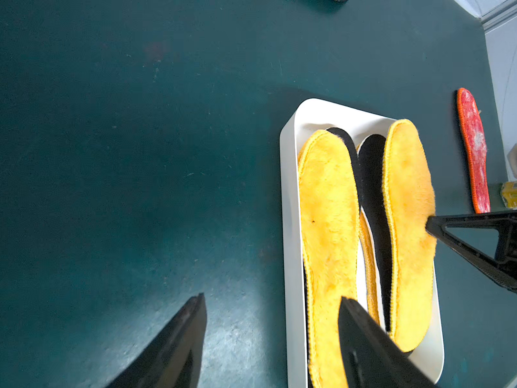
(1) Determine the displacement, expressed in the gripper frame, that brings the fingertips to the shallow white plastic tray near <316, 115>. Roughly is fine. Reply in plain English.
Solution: It needs 42mm right, 52mm up and 160mm forward.
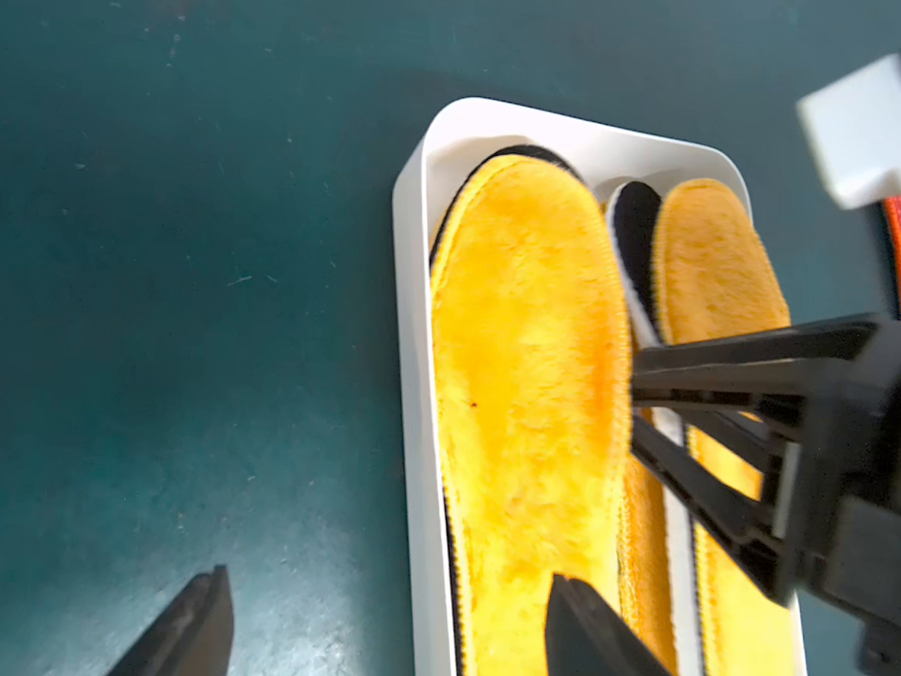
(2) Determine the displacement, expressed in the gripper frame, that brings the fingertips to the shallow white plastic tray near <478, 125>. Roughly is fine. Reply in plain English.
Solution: It needs 32mm right, 61mm up and 143mm forward.
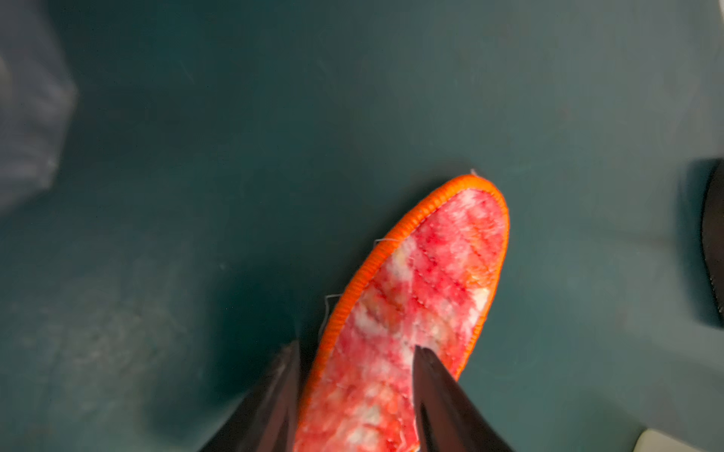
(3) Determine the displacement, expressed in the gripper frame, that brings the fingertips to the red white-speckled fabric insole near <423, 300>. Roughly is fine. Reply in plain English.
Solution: It needs 27mm right, 12mm up and 18mm forward.
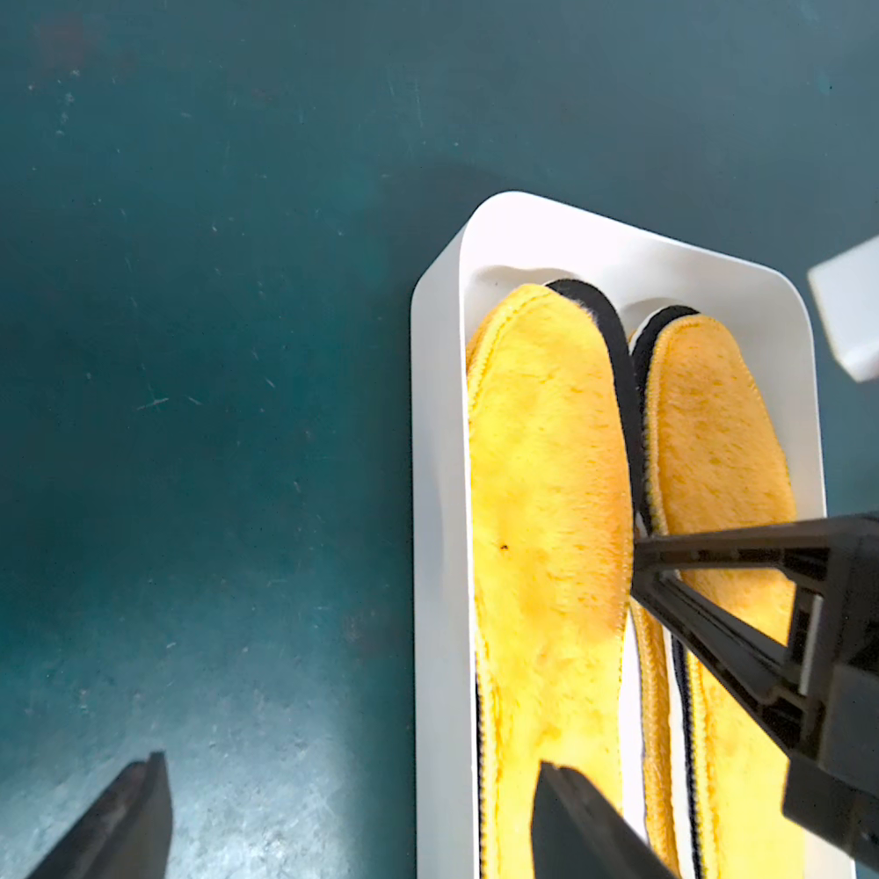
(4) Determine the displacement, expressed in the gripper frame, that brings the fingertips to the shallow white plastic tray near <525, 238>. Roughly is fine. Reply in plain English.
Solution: It needs 58mm right, 62mm up and 154mm forward.
